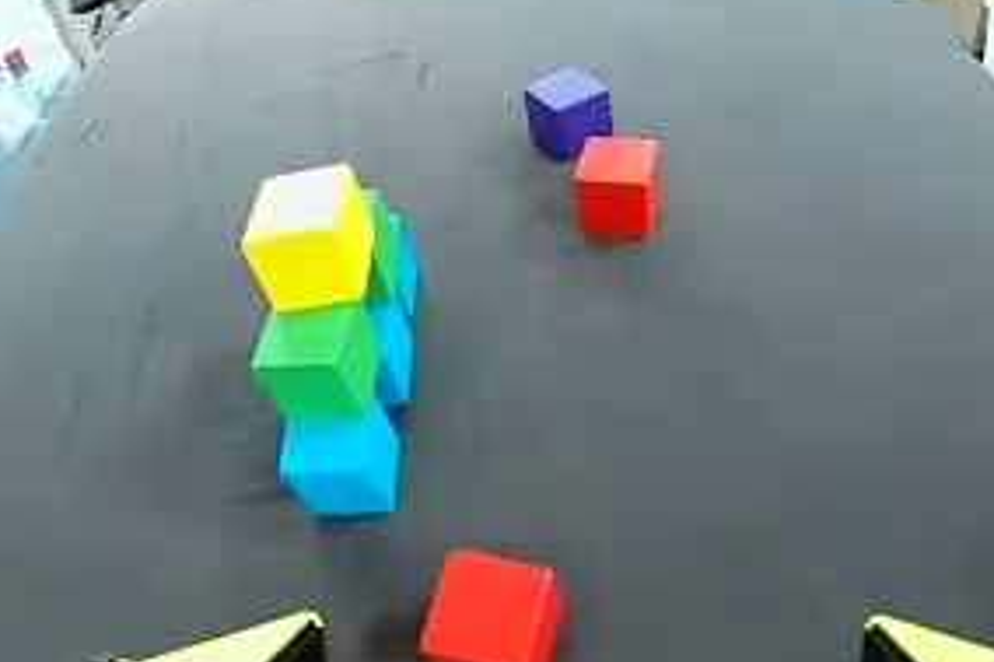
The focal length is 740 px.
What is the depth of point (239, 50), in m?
0.48
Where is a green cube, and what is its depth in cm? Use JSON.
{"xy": [320, 352], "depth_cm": 20.8}
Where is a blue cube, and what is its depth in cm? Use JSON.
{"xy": [341, 464], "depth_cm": 21.9}
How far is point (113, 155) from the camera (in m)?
0.41
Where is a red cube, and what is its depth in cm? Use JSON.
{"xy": [498, 607], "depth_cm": 18.9}
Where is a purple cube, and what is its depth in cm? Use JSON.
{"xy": [568, 106], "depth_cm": 32.4}
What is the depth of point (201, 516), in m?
0.24
